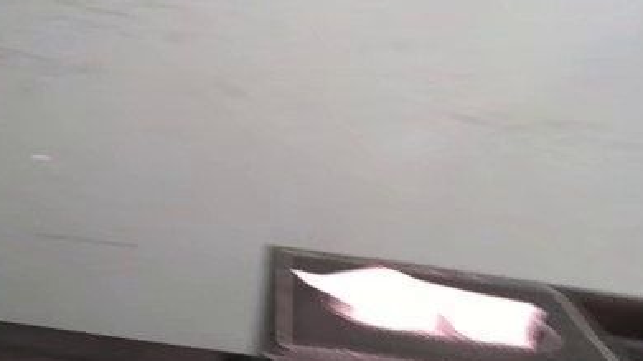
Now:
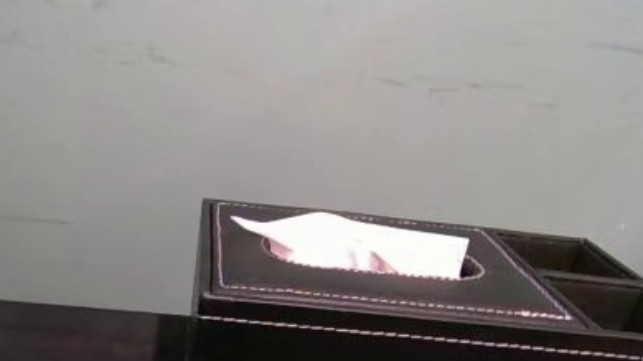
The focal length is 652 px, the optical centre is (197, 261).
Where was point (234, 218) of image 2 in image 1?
[295, 271]
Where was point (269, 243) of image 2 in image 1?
[328, 299]
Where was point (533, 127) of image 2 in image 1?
[616, 168]
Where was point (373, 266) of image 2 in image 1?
[439, 329]
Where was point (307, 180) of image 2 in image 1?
[374, 214]
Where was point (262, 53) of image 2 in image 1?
[334, 87]
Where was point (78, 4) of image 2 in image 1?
[153, 36]
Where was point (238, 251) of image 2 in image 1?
[297, 306]
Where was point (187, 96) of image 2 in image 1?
[256, 127]
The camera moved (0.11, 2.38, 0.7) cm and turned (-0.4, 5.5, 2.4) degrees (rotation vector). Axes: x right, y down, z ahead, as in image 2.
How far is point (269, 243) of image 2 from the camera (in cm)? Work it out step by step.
Same point in image 1: (328, 299)
Lens distortion: small
With the camera's turn undone = (328, 299) rotated by (0.4, -5.5, -2.4) degrees = (265, 290)
Disparity in y = 290 - 243 = 47 px
Pixels from centre = 290 - 261 = 29 px
Depth = (focal length * move down - pixels from centre * move ahead) / disparity = (652 * 2.38 - 29 * 0.7) / 47 = (1551.76 - 20.3) / 47 = 1531.46 / 47 = 32.6 cm
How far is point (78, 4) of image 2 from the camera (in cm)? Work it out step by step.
Same point in image 1: (153, 36)
Lens distortion: small
With the camera's turn undone = (153, 36) rotated by (0.4, -5.5, -2.4) degrees = (80, 32)
Disparity in y = 32 - 4 = 28 px
Pixels from centre = 32 - 261 = -229 px
Depth = (focal length * move down - pixels from centre * move ahead) / disparity = (652 * 2.38 - (-229) * 0.7) / 28 = (1551.76 - (-160.3)) / 28 = 1712.06 / 28 = 61.1 cm
